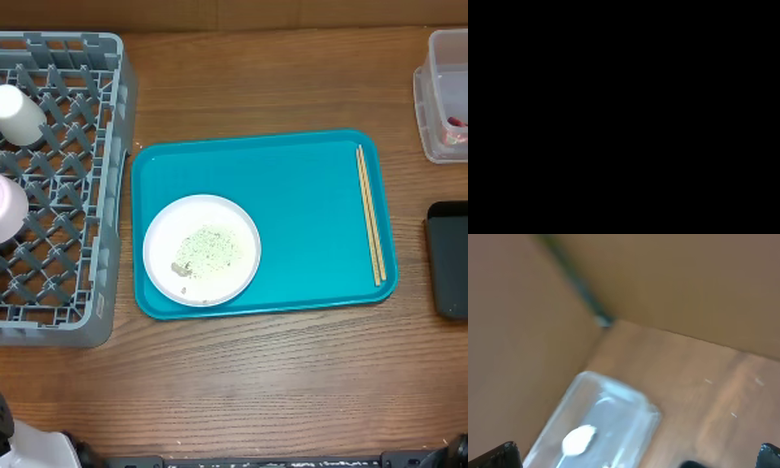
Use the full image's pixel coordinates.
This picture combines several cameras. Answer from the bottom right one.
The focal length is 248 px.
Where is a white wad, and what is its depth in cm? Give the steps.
Location: (579, 441)
Opposite edges: (563, 455), (592, 426)
Apparent span = sqrt((592 - 563)^2 + (455 - 426)^2) = 41 px
True span: about 9.1 cm
Depth = focal length * true span / apparent span = 248 * 9.1 / 41 = 55.0 cm
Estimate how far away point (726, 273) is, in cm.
40.5
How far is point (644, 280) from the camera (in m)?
0.531
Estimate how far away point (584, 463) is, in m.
0.570
